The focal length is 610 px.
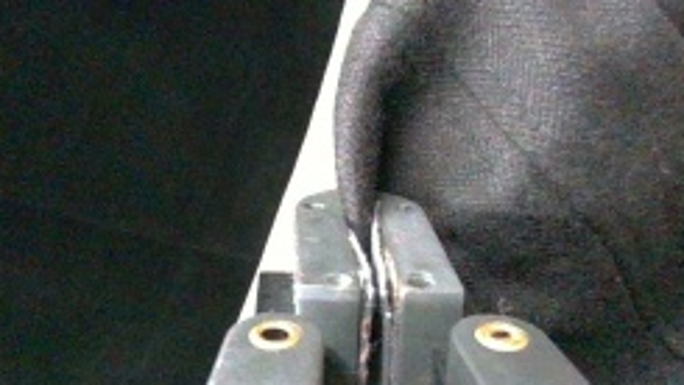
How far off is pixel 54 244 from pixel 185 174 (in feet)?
0.97

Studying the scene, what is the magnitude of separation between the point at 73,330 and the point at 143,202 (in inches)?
11.66

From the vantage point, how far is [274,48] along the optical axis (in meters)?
1.35

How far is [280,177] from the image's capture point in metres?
1.42

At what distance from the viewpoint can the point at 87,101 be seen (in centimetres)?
111.6

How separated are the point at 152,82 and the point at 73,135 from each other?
0.605 ft

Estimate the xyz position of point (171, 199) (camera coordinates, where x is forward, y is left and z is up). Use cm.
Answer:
(126.2, 36.1, -1.5)

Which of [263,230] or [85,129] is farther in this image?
[263,230]

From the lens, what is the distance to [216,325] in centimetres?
139.7

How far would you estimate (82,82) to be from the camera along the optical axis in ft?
3.62

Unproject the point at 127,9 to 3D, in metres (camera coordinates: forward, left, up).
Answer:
(1.129, 0.409, 0.348)

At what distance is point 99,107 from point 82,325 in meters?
0.45

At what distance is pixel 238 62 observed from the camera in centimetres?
129.4

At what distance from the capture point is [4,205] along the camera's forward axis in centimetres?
106.5

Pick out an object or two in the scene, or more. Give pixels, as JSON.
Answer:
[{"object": "bag", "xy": [607, 146]}]

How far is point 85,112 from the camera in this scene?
1118 mm
